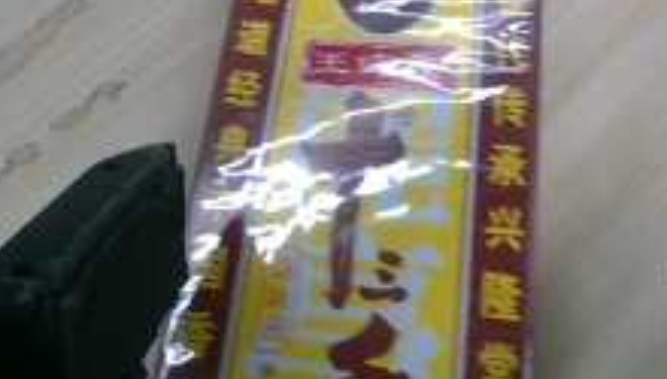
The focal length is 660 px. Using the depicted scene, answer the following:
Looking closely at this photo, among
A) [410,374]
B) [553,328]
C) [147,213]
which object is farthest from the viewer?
[553,328]

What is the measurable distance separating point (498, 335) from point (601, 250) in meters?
0.039

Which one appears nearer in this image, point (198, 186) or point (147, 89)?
point (198, 186)

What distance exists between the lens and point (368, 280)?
0.107m

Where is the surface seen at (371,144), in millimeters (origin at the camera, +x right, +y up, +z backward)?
(7, 8, -113)

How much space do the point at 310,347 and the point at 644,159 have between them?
0.256 feet

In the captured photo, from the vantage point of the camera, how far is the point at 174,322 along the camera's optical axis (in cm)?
10.9

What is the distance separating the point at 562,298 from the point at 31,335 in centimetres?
9.5

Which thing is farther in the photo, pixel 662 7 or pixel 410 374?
pixel 662 7

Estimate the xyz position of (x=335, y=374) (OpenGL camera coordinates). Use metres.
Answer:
(0.000, -0.028, -0.103)

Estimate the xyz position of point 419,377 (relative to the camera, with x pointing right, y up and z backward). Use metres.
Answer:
(0.013, -0.028, -0.102)

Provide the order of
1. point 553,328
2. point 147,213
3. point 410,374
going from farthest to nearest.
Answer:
1. point 553,328
2. point 410,374
3. point 147,213

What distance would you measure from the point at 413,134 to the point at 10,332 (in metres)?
0.069

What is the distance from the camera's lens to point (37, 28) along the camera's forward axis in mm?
160

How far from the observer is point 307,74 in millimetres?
119

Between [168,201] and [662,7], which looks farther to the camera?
[662,7]

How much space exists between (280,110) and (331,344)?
4.1 cm

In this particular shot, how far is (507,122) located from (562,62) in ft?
0.123

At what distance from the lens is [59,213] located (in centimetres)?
7.5

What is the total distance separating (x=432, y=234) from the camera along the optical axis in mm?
107

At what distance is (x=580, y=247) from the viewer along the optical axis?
128 mm

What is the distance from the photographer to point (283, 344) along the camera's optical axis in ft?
0.347

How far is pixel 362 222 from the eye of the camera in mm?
110
